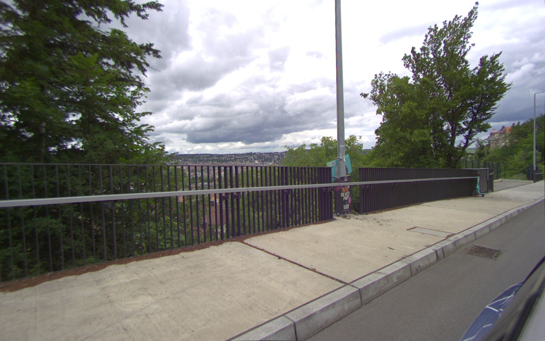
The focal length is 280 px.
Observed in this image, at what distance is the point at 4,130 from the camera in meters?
5.69

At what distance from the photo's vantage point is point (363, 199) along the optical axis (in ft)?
26.5

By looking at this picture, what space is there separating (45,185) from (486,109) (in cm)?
1719

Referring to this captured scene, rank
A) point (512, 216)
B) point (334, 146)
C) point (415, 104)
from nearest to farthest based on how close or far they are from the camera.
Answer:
point (512, 216) < point (415, 104) < point (334, 146)

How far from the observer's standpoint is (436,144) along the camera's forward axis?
606 inches

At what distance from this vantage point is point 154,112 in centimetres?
922

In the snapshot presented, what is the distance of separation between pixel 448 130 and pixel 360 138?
19.5 meters

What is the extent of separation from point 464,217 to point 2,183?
33.6 ft

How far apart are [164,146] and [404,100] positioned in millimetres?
12002

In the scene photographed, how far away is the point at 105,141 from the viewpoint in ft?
23.7

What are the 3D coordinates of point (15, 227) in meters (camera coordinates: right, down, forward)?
(-4.52, 1.03, 5.03)

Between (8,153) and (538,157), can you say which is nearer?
(8,153)

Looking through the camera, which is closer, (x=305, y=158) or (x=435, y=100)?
(x=435, y=100)

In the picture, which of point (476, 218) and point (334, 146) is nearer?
point (476, 218)

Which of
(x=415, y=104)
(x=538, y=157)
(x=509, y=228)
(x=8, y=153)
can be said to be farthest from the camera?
(x=538, y=157)

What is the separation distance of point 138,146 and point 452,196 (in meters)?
13.4

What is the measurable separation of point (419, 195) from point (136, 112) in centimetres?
1056

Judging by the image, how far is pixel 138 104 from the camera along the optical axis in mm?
11041

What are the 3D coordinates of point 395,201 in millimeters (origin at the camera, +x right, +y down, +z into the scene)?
(4194, 1106, 9347)

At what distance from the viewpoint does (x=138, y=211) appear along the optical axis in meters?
9.50

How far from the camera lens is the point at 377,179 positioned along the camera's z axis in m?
8.61

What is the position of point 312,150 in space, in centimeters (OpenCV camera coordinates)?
(552, -209, 3585)

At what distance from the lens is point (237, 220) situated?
3154 cm
